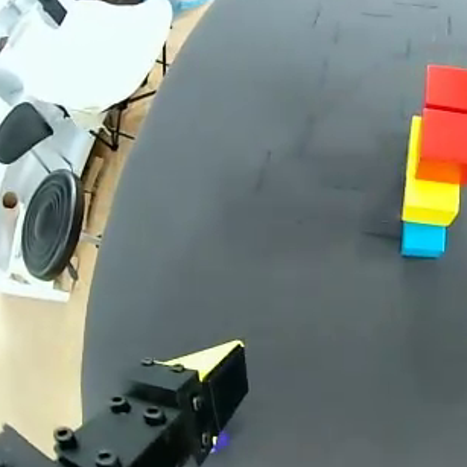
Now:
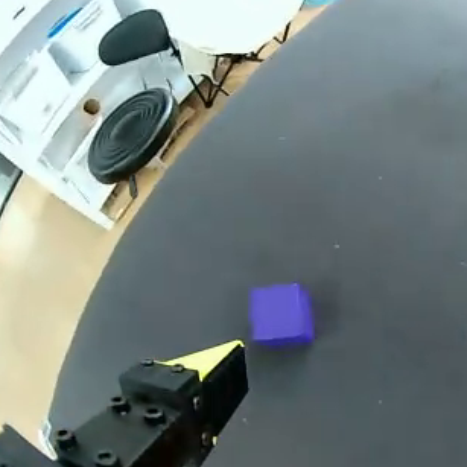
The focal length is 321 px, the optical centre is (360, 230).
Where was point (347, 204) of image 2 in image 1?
[214, 335]
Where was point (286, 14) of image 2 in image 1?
[158, 40]
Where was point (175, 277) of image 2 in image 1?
hidden
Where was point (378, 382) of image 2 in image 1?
[280, 458]
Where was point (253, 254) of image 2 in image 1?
hidden
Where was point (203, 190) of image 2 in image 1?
[116, 337]
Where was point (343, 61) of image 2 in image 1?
[177, 171]
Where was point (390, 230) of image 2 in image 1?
[251, 351]
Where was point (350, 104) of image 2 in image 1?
[191, 227]
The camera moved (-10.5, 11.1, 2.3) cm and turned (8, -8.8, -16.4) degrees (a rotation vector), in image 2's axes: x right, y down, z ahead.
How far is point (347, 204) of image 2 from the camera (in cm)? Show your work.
Match in image 1: (214, 335)
Lens distortion: too large to triangulate
Estimated depth: about 23.2 cm
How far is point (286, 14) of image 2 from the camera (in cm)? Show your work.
Match in image 1: (158, 40)
Lens distortion: too large to triangulate
Estimated depth: about 103.1 cm
